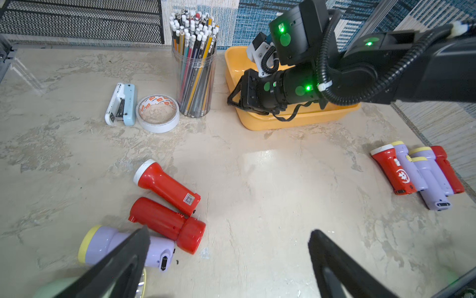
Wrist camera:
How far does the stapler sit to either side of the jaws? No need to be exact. 24 centimeters to the left
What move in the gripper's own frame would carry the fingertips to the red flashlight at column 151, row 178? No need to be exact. 14 centimeters to the left, 9 centimeters down, 17 centimeters forward
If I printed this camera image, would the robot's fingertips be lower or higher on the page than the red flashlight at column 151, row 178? lower
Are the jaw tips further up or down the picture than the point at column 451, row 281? up
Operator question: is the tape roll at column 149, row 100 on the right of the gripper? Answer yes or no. no
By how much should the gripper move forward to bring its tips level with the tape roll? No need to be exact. 33 centimeters
